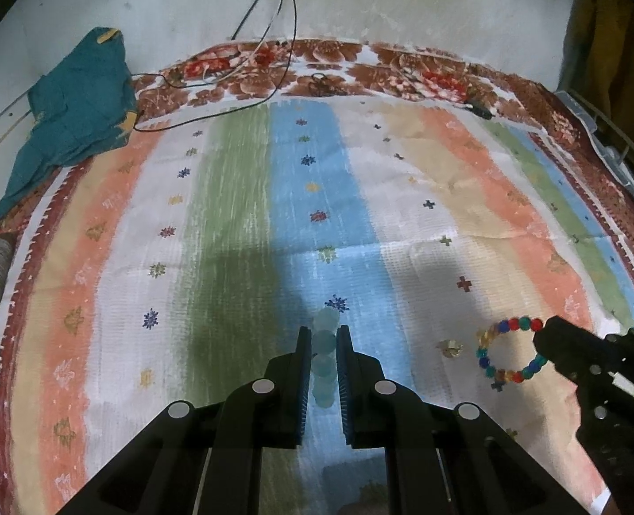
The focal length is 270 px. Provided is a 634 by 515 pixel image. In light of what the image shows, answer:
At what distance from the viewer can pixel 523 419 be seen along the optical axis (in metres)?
0.18

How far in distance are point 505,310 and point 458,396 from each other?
0.12 m

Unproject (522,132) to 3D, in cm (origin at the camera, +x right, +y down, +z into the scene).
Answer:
(59.2, -37.4, 56.1)

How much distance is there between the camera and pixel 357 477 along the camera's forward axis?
0.16 m

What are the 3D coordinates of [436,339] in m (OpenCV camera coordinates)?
(0.115, 0.078, 0.235)

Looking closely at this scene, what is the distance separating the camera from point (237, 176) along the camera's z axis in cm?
36.4

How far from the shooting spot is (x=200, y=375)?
208 mm

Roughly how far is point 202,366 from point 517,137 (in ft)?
2.71

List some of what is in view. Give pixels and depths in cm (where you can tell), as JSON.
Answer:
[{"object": "multicoloured bracelet", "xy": [507, 350]}, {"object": "striped bedspread", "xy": [407, 208], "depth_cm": 33.1}]

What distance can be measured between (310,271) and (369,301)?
6.7cm

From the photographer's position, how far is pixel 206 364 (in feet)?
0.70

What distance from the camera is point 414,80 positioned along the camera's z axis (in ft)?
1.99

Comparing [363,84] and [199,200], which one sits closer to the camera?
[199,200]

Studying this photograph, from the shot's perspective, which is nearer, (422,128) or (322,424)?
(322,424)

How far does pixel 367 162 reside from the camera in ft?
1.27

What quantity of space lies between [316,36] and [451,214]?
2.349 feet

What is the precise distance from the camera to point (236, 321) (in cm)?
24.3

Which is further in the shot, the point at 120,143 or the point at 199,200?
the point at 120,143
